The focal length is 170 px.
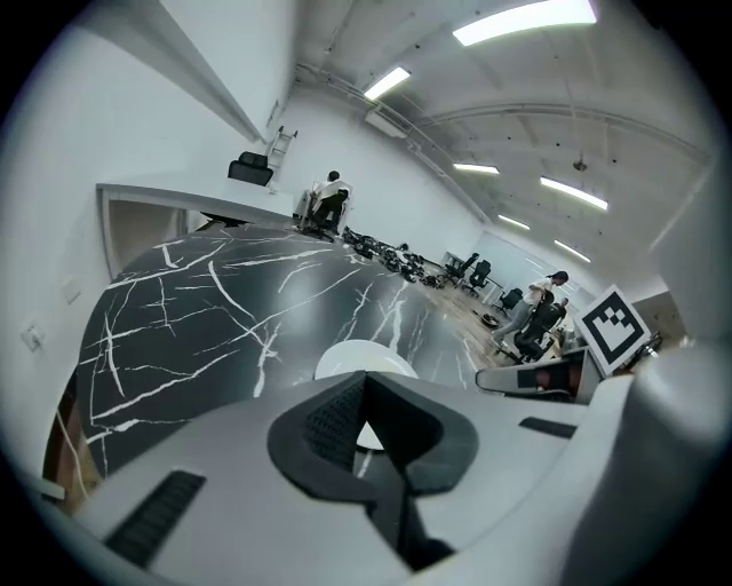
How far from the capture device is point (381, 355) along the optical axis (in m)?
0.26

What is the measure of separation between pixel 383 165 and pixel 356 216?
152.6 cm

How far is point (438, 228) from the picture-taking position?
5.41m

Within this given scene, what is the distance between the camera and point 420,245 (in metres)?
5.55

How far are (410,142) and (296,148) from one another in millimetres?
2668

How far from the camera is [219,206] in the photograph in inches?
20.69

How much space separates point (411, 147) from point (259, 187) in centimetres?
416.5

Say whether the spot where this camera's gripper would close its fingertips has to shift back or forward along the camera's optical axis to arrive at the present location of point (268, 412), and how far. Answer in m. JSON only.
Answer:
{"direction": "back", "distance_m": 0.052}

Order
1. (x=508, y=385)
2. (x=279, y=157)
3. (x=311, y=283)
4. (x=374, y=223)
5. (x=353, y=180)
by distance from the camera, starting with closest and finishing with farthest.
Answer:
(x=508, y=385) < (x=311, y=283) < (x=279, y=157) < (x=353, y=180) < (x=374, y=223)

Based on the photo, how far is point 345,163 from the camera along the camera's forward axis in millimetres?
3539

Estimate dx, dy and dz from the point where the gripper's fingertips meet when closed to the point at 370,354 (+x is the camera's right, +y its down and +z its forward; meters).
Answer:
(0.001, 0.045, 0.146)

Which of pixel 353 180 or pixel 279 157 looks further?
pixel 353 180

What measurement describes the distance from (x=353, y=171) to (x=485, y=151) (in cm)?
336.9

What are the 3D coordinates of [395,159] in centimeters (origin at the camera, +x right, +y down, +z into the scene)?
(80.7, -341.5, 385.9)

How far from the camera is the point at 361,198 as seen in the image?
13.582 ft

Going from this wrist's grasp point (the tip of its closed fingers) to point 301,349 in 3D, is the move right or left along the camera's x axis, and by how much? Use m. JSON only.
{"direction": "left", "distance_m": 0.092}

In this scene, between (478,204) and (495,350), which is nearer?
(495,350)

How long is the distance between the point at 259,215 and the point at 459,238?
6.89 m

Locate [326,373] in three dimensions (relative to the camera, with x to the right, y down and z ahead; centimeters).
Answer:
(-4.5, 10.0, 19.3)

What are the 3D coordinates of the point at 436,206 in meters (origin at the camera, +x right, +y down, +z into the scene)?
(2.293, -2.672, 4.969)

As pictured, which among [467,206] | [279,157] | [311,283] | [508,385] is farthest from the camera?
[467,206]

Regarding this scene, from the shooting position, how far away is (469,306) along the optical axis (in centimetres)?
373.6

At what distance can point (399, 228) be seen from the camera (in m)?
4.97

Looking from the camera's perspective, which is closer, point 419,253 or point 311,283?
point 311,283

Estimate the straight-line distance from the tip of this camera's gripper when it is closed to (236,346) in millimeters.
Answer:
176

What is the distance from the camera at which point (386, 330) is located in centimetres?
33.7

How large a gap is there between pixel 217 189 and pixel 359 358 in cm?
102.1
